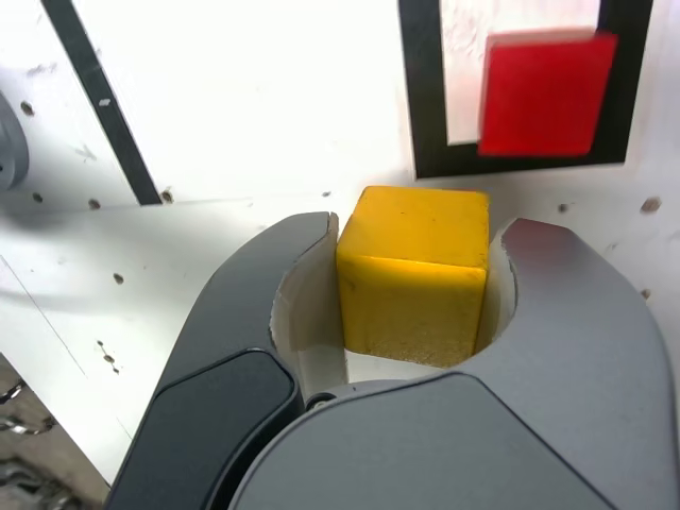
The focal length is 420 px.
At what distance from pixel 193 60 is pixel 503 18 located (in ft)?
0.504

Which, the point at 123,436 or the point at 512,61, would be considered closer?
the point at 512,61

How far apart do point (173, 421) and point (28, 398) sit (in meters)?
2.689

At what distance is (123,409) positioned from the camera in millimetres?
453

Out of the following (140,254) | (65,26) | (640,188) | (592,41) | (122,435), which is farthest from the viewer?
(122,435)

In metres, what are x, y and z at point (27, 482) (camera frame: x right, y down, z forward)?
(-1.935, 1.421, 2.575)

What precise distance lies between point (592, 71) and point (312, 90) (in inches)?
4.90

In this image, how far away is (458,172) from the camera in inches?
8.50

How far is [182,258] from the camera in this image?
0.993 feet

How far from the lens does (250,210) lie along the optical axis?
263mm

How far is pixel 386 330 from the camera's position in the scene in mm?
122

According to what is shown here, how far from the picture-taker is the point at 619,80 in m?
0.176

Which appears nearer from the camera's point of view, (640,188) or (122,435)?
(640,188)

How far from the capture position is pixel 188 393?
0.069 metres

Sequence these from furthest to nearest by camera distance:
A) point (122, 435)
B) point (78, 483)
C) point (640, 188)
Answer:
point (78, 483) > point (122, 435) > point (640, 188)

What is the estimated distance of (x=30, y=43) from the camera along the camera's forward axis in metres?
0.239

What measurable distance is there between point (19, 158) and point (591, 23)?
343 mm

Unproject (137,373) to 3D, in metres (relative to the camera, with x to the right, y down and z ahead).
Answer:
(-0.195, 0.116, 0.404)

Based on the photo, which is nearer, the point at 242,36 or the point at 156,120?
the point at 242,36

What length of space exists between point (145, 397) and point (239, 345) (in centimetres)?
41.4

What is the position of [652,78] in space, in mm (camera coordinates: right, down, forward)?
(133, -75, 173)

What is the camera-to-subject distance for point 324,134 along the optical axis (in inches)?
8.80

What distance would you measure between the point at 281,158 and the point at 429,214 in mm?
136
